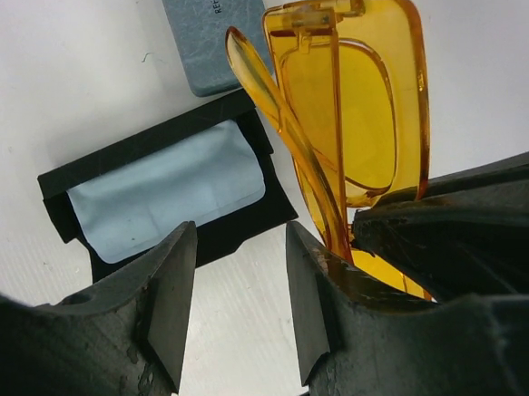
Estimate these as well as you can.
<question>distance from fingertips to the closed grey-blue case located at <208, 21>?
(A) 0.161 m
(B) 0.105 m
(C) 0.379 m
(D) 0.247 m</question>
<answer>(A)</answer>
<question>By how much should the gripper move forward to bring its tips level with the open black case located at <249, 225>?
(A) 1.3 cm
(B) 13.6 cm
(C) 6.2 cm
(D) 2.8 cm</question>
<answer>(C)</answer>
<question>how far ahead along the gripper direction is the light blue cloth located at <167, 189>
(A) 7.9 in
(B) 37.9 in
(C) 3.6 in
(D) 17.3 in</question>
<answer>(C)</answer>
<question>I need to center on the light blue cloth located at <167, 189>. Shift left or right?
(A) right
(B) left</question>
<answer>(B)</answer>
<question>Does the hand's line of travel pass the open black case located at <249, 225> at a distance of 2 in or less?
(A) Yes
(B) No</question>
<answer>(B)</answer>
